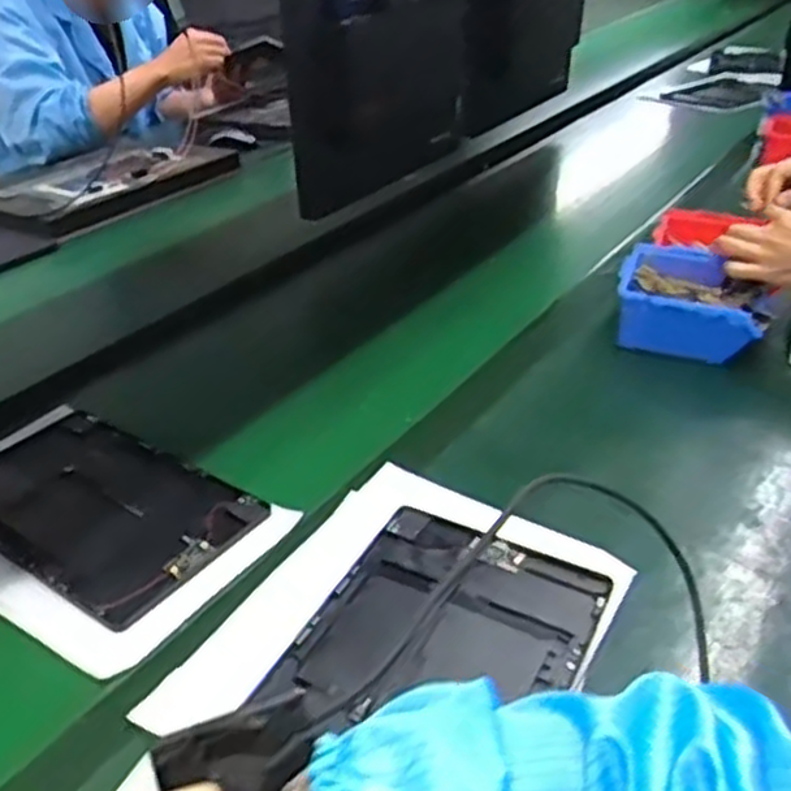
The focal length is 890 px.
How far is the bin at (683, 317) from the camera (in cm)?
81.4
